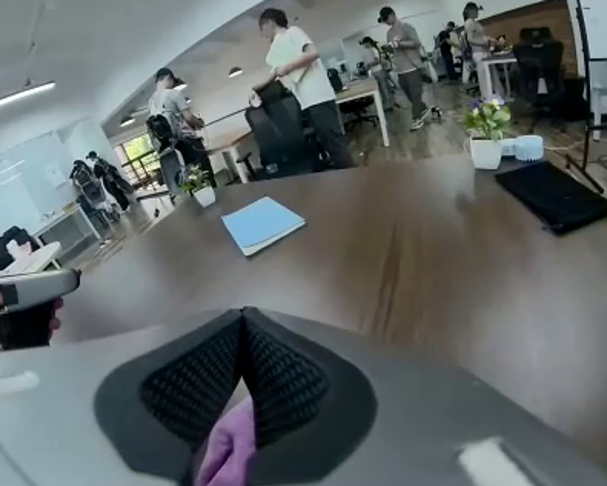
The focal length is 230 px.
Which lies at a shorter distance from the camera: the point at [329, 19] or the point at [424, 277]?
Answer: point at [424, 277]
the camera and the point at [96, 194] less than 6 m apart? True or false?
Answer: True
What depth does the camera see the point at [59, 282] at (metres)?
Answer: 0.14
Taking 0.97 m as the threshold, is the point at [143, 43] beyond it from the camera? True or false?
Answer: True
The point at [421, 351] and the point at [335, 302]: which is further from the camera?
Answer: point at [335, 302]
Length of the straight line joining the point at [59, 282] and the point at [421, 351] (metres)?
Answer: 0.37
